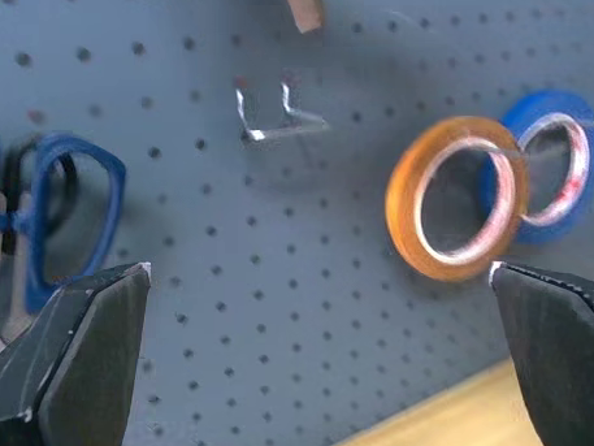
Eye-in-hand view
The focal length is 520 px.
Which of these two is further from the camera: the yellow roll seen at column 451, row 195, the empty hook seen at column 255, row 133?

yellow roll

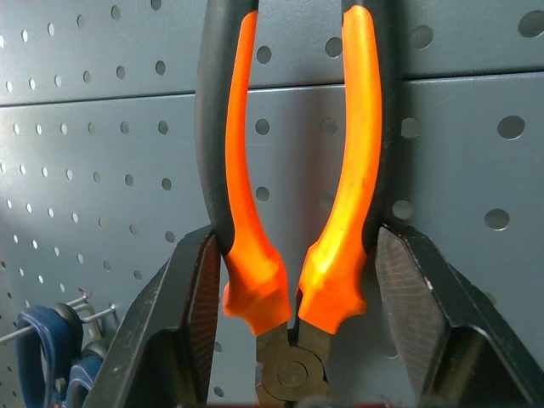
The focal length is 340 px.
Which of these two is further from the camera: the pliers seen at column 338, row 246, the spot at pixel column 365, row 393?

spot at pixel column 365, row 393

